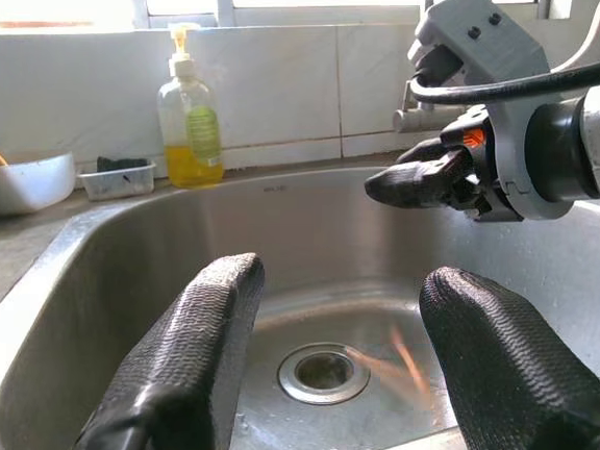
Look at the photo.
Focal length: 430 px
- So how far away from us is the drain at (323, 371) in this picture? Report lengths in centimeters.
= 47.9
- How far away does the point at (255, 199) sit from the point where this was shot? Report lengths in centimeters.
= 53.9
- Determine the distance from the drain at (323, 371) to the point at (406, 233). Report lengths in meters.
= 0.203
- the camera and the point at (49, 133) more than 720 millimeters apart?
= nope
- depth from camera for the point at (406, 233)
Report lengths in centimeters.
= 54.9
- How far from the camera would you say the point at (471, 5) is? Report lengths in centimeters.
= 18.5
